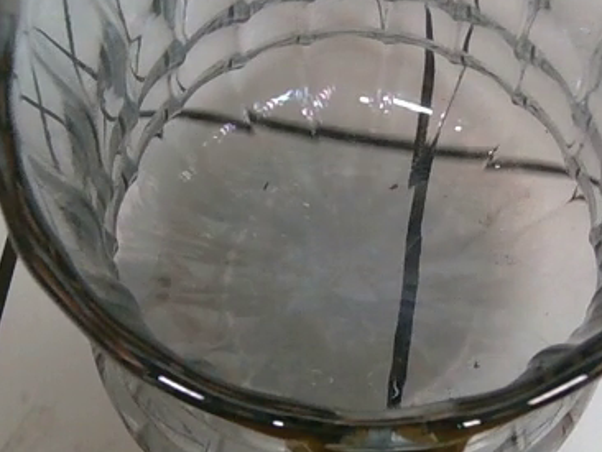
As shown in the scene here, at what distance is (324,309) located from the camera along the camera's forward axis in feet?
0.508

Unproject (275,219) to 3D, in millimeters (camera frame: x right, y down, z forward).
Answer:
(-6, -1, 162)

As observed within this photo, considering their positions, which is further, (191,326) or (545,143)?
(545,143)

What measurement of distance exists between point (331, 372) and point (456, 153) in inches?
2.62

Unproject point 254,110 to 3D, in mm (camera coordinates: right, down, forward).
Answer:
(-12, -29, 171)

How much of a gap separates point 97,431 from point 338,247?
7.2 cm

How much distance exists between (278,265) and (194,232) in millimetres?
22

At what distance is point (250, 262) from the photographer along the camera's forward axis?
158 mm

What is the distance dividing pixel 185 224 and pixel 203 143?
0.022m

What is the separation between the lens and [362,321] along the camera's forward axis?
0.155 meters

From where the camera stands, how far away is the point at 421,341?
0.513 ft

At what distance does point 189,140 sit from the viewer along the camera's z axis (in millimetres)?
168

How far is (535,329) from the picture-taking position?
6.23 inches

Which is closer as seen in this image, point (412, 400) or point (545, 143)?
point (412, 400)

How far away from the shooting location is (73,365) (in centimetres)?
16.2

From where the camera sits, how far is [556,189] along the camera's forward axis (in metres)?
0.169

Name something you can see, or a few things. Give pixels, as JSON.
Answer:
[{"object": "clear ribbed glass mug", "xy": [351, 234]}]
